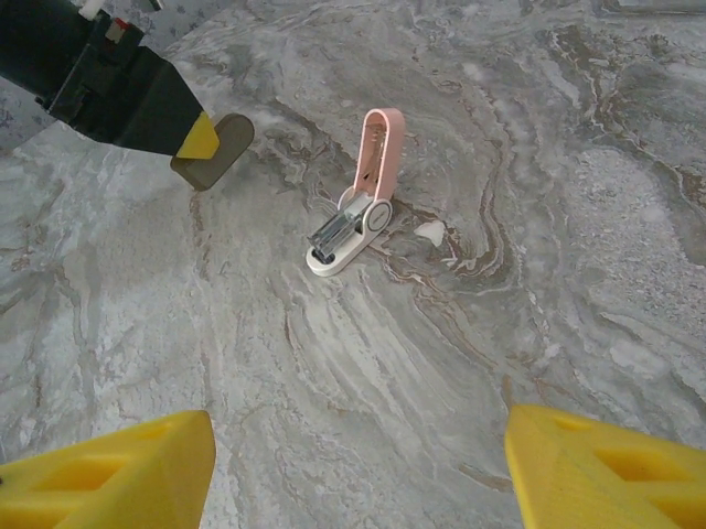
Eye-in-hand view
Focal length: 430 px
1. How far is the pink lid @ [381, 143] located from the small white fleck @ [430, 231]? [cm] Number only.
6.5
2. Could you figure out which of the small white fleck @ [430, 231] and the spot at pixel [73, 209] is farther away?
spot at pixel [73, 209]
3. What distance separates the pink lid @ [381, 143] from the camera? [cm] Number only.
26.9
4. What's the camera's distance to the spot at pixel [359, 49]? [cm] Number only.
44.9
